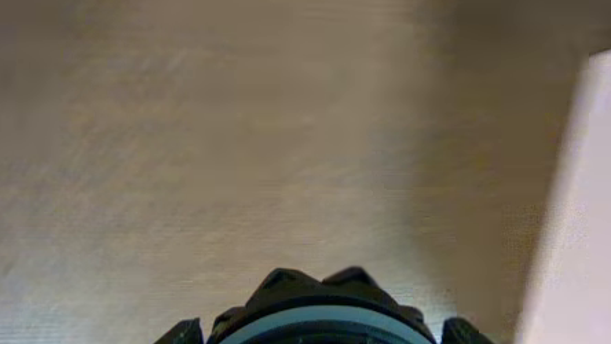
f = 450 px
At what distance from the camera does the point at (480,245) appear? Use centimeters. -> The point at (480,245) sits about 22.0 cm away.
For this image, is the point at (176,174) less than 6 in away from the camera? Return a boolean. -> false
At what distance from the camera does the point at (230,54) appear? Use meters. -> The point at (230,54) sits about 0.197 m away.
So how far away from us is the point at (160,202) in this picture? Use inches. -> 8.0 in from the camera.
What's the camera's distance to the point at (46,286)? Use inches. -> Maybe 8.1 in.
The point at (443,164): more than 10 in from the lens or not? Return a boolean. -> false
